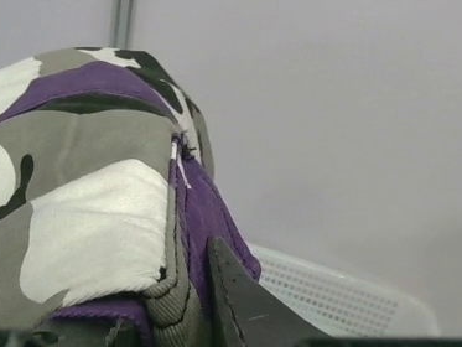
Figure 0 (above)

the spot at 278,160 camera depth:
31.9 inches
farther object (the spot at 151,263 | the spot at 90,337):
the spot at 151,263
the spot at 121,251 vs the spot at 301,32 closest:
the spot at 121,251
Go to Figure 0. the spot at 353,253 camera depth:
31.3 inches
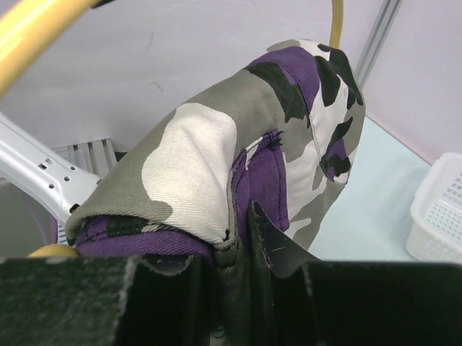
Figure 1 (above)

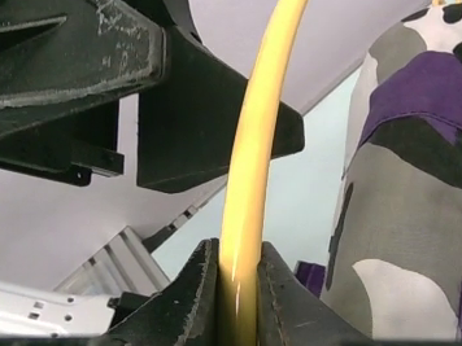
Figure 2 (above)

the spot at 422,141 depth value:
9.2 inches
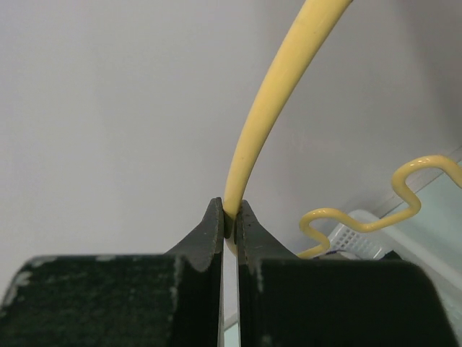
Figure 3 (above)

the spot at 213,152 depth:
17.4 inches
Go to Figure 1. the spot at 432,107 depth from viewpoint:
28.1 inches
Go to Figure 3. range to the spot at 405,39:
15.2 inches
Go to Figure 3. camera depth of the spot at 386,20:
14.4 inches
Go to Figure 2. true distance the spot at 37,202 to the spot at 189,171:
21.9 inches
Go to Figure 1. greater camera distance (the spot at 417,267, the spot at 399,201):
the spot at 399,201
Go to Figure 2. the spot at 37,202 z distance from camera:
27.2 inches
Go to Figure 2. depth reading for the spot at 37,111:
5.6 inches
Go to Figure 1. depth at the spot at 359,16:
29.0 inches
